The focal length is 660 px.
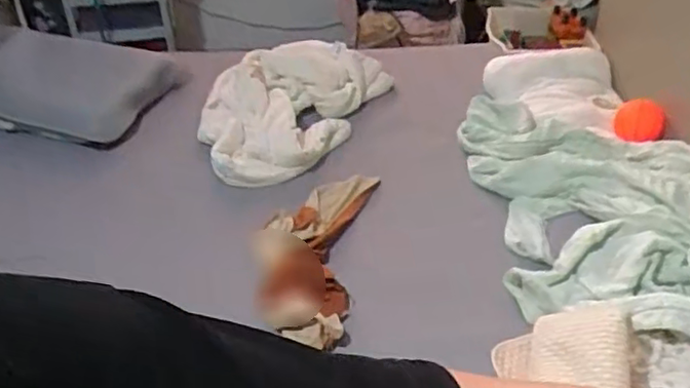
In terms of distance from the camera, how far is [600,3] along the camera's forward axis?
6.659 feet

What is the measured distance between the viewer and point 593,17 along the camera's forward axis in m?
2.060

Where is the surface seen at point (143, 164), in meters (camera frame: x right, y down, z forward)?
(-0.525, -0.076, 1.729)

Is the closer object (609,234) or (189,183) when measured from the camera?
(609,234)

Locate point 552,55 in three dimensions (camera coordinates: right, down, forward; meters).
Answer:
(0.592, -0.393, 1.891)

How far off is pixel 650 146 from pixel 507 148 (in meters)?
0.312

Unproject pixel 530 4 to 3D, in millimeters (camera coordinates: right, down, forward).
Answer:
(596, -609, 2137)

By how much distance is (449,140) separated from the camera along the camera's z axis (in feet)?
5.515

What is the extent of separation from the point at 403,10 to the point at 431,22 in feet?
0.422

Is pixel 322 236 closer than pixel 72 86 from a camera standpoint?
Yes

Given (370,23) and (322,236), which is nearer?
(322,236)

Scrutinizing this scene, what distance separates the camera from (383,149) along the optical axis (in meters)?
1.710

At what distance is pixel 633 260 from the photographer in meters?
1.177

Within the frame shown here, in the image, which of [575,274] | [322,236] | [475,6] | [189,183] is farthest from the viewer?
[475,6]

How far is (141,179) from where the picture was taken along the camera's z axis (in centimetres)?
172.1

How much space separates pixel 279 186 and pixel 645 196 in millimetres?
772

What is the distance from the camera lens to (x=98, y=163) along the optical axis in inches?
69.11

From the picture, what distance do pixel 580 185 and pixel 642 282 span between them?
30.3 centimetres

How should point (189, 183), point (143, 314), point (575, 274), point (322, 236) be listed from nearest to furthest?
point (143, 314)
point (575, 274)
point (322, 236)
point (189, 183)

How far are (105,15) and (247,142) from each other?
1381mm

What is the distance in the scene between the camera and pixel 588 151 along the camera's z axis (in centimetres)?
152.7

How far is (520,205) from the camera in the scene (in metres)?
1.479

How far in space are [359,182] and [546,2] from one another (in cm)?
103.1
